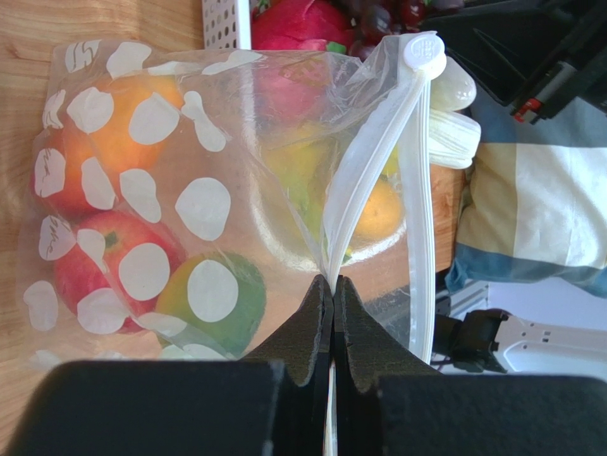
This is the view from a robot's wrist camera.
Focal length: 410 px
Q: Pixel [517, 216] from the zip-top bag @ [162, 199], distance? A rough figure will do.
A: About 62 cm
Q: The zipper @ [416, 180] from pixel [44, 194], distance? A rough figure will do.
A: About 21 cm
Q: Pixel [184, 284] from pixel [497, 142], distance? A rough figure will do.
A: About 63 cm
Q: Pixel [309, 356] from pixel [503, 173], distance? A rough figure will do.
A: About 68 cm
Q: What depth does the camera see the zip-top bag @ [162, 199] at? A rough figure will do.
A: About 19 cm
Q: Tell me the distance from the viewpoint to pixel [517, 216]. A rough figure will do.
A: About 65 cm
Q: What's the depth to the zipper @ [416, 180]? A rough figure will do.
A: About 15 cm
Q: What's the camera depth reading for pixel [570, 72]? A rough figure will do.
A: About 22 cm
